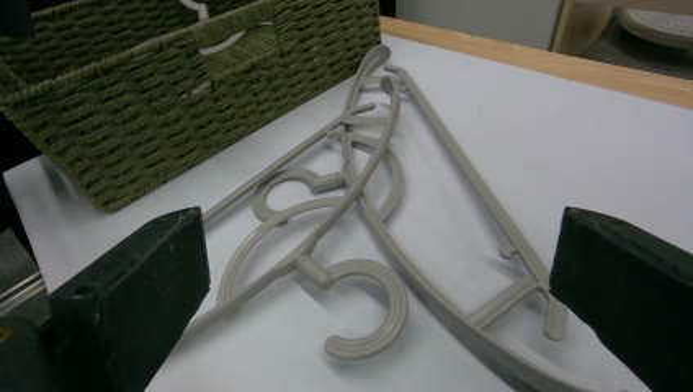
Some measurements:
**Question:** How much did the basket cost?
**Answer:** The photo doesn't show a price, so I can't tell how much it cost.

**Question:** Estimate the camera's range to the green woven basket @ (162,98). Answer in a sentence.
**Answer:** It's roughly 315mm from the lens.

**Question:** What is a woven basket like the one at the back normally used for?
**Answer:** It is normally used for storing or carrying household items.

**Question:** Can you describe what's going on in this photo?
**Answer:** Gray plastic clothes hangers lie overlapping on a white surface, with a green woven basket behind them. The dark jaws of a gripper come in from the left and right edges, open on either side of the hangers.

